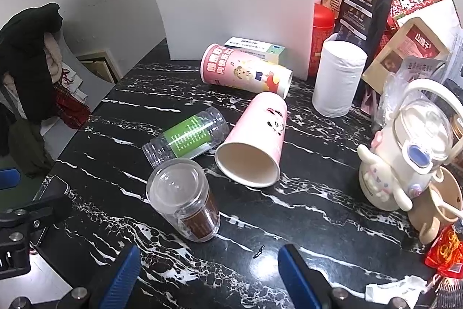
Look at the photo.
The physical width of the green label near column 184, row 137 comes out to 2 inches.
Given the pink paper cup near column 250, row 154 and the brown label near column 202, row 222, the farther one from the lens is the pink paper cup.
